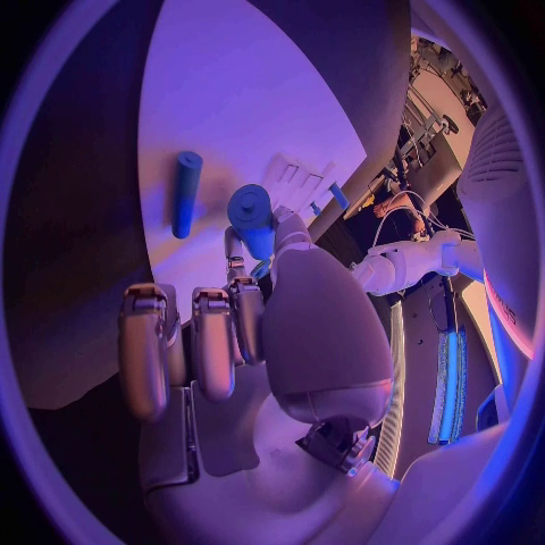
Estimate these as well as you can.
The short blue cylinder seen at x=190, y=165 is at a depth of 6.5 cm.
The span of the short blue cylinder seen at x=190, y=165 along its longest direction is 4.7 cm.
